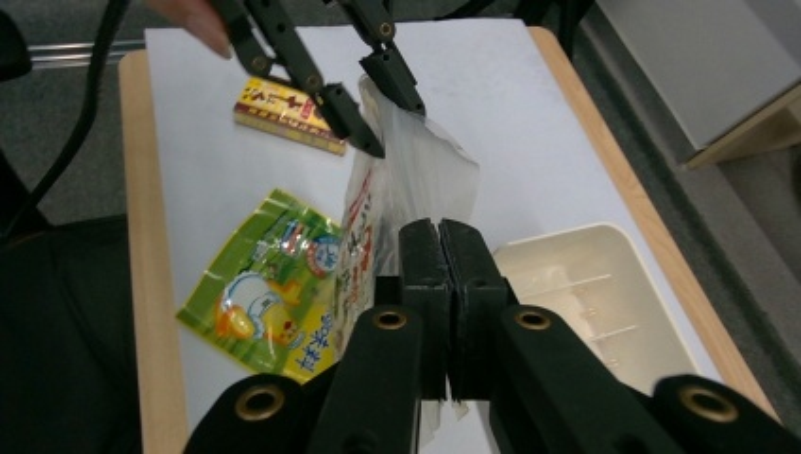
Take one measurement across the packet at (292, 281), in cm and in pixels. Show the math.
Actual span ≈ 14.2 cm
Endpoints: (240, 359), (333, 221)
Apparent span = √((333 - 240)² + (359 - 221)²) = 166 px
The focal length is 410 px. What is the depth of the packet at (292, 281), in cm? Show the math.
Distance = focal length · actual span / apparent span = 410 · 14.2 / 166 = 35.1 cm
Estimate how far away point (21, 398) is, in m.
0.365
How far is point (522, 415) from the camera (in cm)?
6.3
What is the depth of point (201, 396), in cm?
32.6
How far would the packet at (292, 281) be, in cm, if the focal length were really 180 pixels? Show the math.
Distance = focal length · actual span / apparent span = 180 · 14.2 / 166 = 15.4 cm
